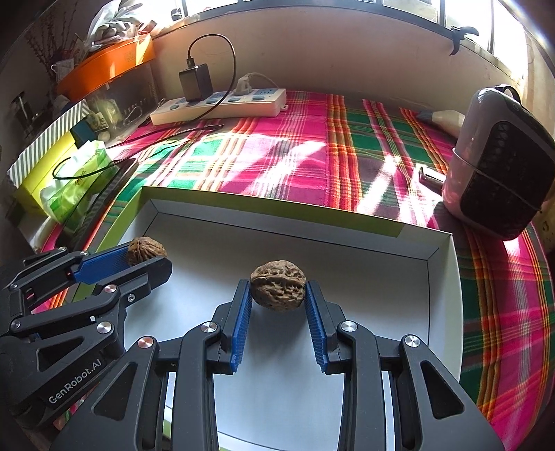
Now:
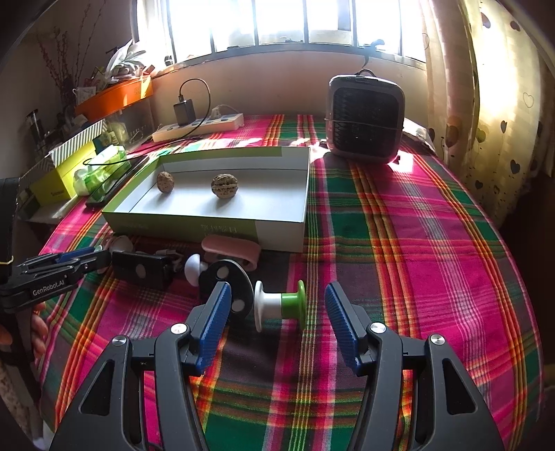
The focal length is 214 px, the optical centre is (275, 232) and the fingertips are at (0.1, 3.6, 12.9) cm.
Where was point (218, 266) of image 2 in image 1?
out of view
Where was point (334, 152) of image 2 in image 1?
[450, 210]
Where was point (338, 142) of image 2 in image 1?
[465, 200]
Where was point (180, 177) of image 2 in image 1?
[183, 227]
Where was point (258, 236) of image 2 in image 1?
out of view
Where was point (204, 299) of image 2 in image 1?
out of view
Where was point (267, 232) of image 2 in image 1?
out of view
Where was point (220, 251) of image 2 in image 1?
out of view
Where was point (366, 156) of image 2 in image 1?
[489, 232]
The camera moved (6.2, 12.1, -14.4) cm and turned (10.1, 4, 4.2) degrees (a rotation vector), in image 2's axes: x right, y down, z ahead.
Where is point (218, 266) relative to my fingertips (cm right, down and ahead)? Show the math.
In image 1: out of view, so can't triangulate
Depth ≈ 15.1 cm
Right of the camera ≈ -4.2 cm
Down from the camera ≈ 2.5 cm
Offset = (right, down, depth) − fingertips = (-4.2, 2.5, 15.1) − (0.1, 3.6, 12.9) = (-4.3, -1.1, 2.2) cm
Between the fingers? no
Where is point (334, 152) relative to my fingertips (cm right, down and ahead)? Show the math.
In image 1: (450, 210)
Lens distortion: too large to triangulate
Depth ≈ 30.7 cm
Right of the camera ≈ 9.1 cm
Down from the camera ≈ -12.4 cm
Offset = (right, down, depth) − fingertips = (9.1, -12.4, 30.7) − (0.1, 3.6, 12.9) = (9.0, -16.0, 17.8) cm
Between the fingers? no
